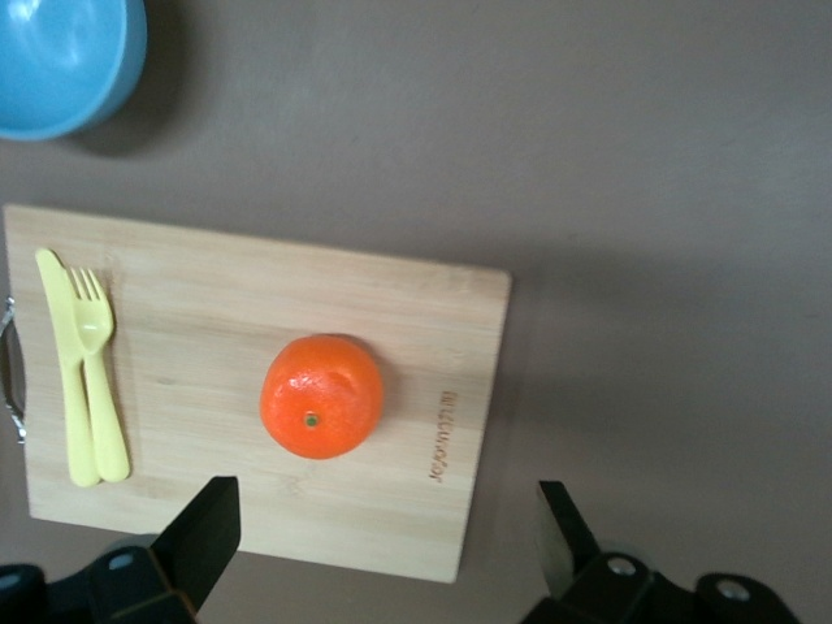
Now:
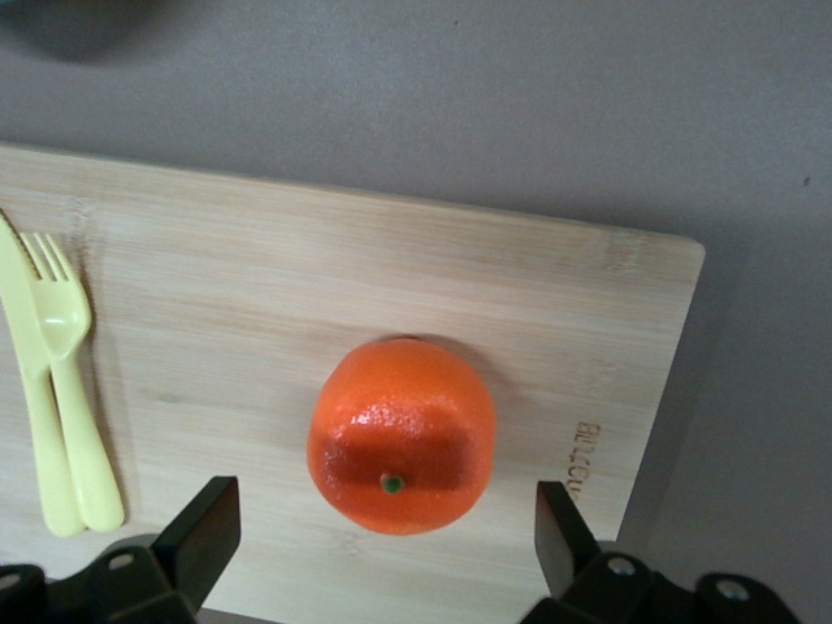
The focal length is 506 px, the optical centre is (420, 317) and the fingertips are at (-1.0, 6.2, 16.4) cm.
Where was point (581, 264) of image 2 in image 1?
[435, 287]
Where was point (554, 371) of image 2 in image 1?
[424, 357]
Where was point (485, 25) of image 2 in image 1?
[373, 141]
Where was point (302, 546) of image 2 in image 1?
[259, 489]
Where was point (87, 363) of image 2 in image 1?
[109, 357]
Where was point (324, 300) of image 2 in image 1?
[272, 312]
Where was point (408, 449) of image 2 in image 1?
[321, 399]
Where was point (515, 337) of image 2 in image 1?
[397, 334]
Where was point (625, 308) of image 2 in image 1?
[465, 315]
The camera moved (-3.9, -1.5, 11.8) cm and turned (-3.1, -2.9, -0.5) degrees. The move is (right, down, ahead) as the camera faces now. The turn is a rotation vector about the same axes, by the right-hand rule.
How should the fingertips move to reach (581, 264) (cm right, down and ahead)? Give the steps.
Match in image 1: (435, 287)
Lens distortion: small
Corrected for the turn = (435, 287) rotated by (3.1, 2.9, 0.5) degrees = (461, 260)
Shift in x = 461 - 581 = -120 px
Pixels from centre = 461 - 420 = 41 px
Depth = (focal length × move right - pixels from centre × move ahead) / shift = (506 × (-3.9) - 41 × 11.8) / (-120) = (-1973.4 - 483.8) / (-120) = -2457.2 / (-120) = 20.5 cm
Right of the camera = (x - centre x) × depth / focal length = (581 - 420) × 20.5 / 506 = 6.5 cm
Down from the camera = (y - centre y) × depth / focal length = (264 - 317) × 20.5 / 506 = -2.1 cm
Offset = (right, down, depth) - fingertips = (6.5, -2.1, 20.5) - (-1.0, 6.2, 16.4) = (7.5, -8.3, 4.1) cm
Between the fingers? no
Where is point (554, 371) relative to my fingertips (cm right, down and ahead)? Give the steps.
Match in image 1: (424, 357)
Lens distortion: small
Corrected for the turn = (424, 357) rotated by (3.1, 2.9, 0.5) degrees = (449, 330)
Shift in x = 449 - 554 = -105 px
Pixels from centre = 449 - 420 = 29 px
Depth = (focal length × move right - pixels from centre × move ahead) / shift = (506 × (-3.9) - 29 × 11.8) / (-105) = (-1973.4 - 342.2) / (-105) = -2315.6 / (-105) = 22.1 cm
Right of the camera = (x - centre x) × depth / focal length = (554 - 420) × 22.1 / 506 = 5.9 cm
Down from the camera = (y - centre y) × depth / focal length = (371 - 317) × 22.1 / 506 = 2.4 cm
Offset = (right, down, depth) - fingertips = (5.9, 2.4, 22.1) - (-1.0, 6.2, 16.4) = (6.9, -3.8, 5.7) cm
Between the fingers? no
